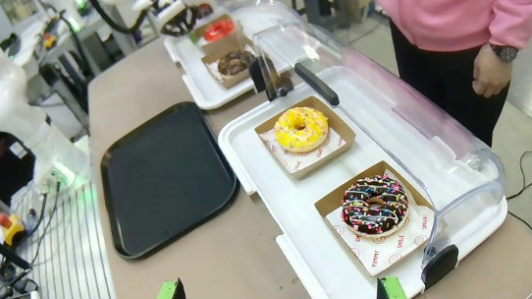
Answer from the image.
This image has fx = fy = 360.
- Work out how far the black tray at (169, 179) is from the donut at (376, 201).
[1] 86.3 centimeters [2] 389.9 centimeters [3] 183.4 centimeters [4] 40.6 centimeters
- 4
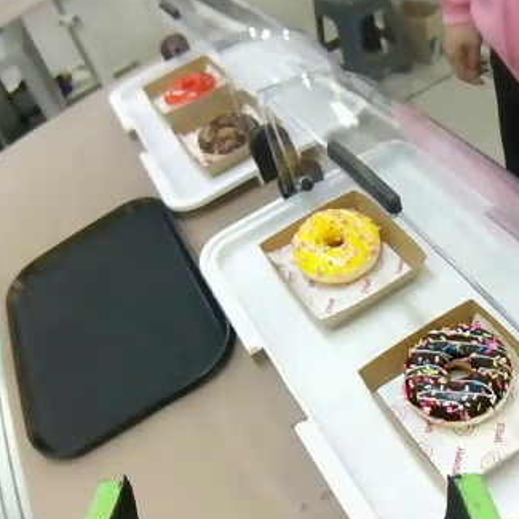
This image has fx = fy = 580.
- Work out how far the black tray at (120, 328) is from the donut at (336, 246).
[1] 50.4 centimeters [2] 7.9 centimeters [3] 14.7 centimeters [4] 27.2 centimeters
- 4
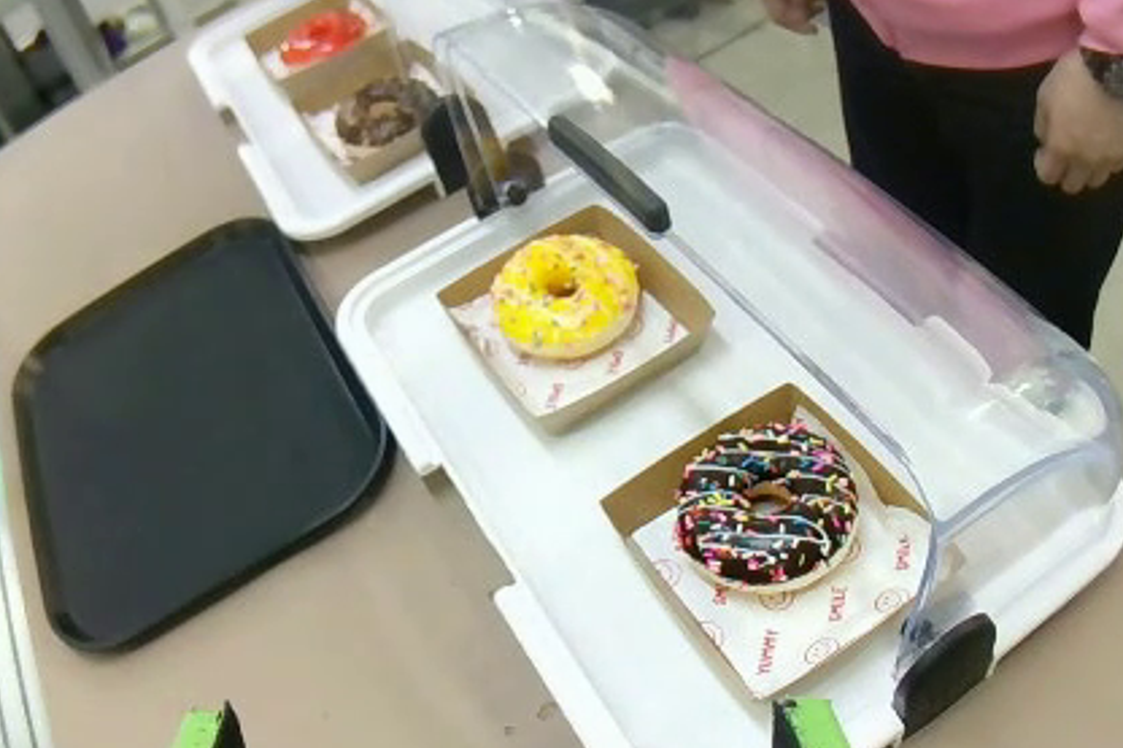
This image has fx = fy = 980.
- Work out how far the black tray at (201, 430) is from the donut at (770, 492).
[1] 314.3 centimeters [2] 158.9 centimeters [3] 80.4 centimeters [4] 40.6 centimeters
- 4
